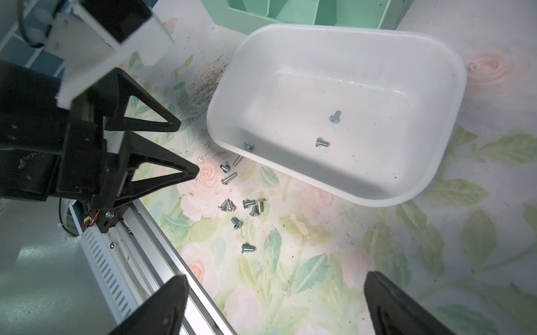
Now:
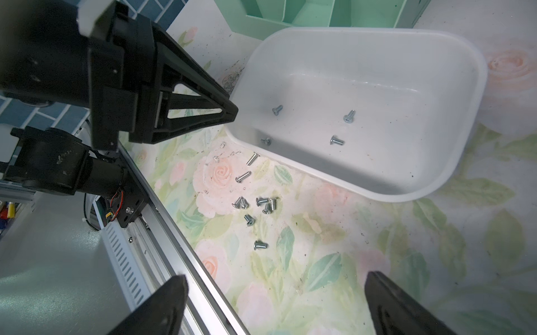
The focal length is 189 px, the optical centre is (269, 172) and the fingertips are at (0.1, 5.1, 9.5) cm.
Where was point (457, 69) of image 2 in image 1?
[438, 73]
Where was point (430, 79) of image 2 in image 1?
[413, 81]
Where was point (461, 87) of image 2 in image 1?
[442, 90]
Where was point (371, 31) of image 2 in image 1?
[355, 31]
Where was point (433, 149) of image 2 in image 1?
[415, 150]
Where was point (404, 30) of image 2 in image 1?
[387, 31]
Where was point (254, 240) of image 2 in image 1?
[241, 243]
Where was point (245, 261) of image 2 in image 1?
[232, 265]
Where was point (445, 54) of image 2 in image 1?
[427, 57]
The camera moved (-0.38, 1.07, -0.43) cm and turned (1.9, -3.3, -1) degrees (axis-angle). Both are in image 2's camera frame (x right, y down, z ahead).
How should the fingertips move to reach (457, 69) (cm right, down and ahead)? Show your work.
Same point in image 1: (438, 73)
Lens distortion: small, but non-square pixels can throw off triangulation
Depth by eye ≈ 18.0 cm
Right of the camera ≈ 17.9 cm
Down from the camera ≈ -9.2 cm
From the fingertips = (right, down, depth) − fingertips = (17.9, -9.2, 18.0) − (0.1, 5.1, 9.5) = (17.8, -14.3, 8.5) cm
Would closing now pinch that exact spot? no
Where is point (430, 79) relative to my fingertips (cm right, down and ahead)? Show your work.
Same point in image 1: (413, 81)
Lens distortion: small
With the camera's turn undone = (413, 81) rotated by (-1.9, 3.3, 1) degrees = (430, 87)
Shift in y = 87 − 79 = 8 px, too small to triangulate
Depth by eye ≈ 21.1 cm
Right of the camera ≈ 17.9 cm
Down from the camera ≈ -9.7 cm
From the fingertips = (right, down, depth) − fingertips = (17.9, -9.7, 21.1) − (0.1, 5.1, 9.5) = (17.8, -14.8, 11.6) cm
Would closing now pinch that exact spot? no
